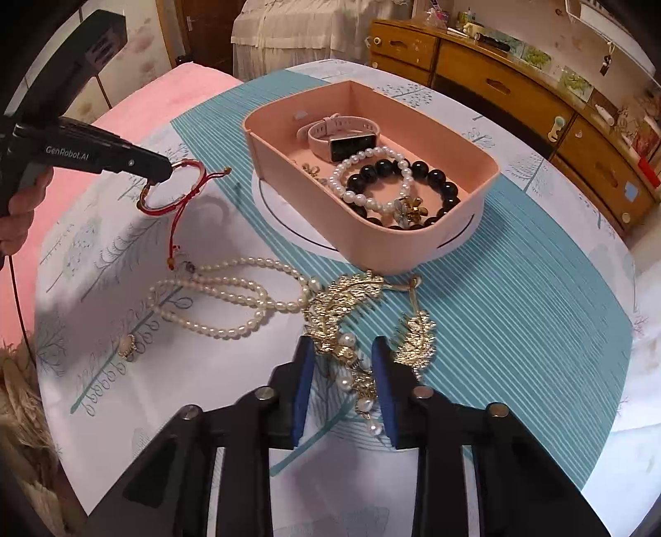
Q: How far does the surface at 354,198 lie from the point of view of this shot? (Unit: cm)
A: 15.2 cm
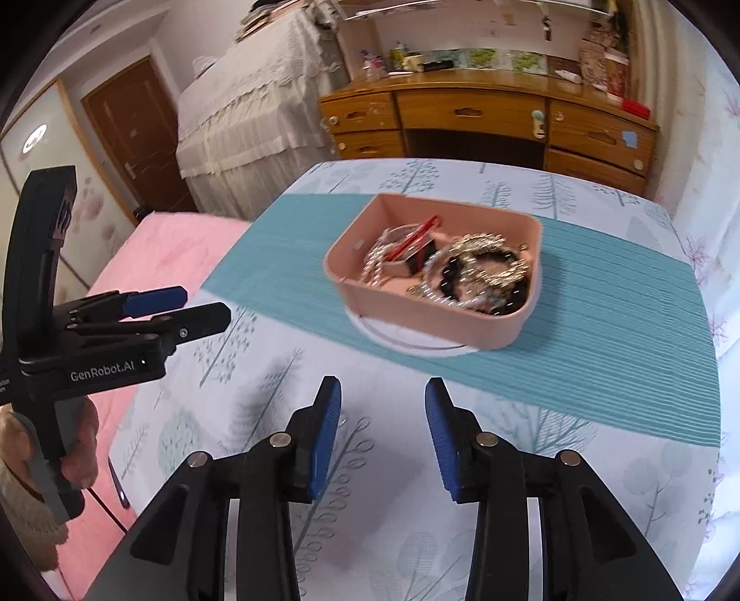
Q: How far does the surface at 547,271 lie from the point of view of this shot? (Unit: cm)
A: 23.8 cm
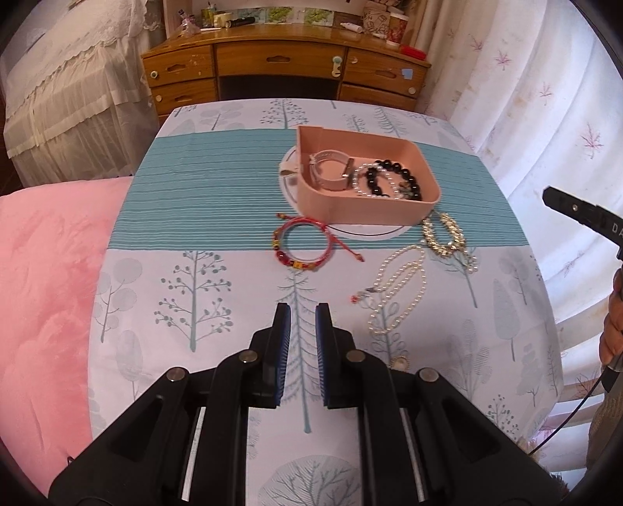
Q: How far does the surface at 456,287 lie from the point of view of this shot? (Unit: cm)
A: 24.4 cm
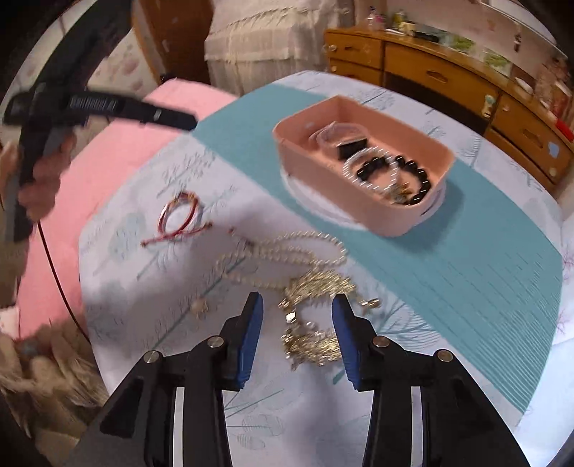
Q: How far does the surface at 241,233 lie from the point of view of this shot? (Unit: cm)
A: 21.5 cm
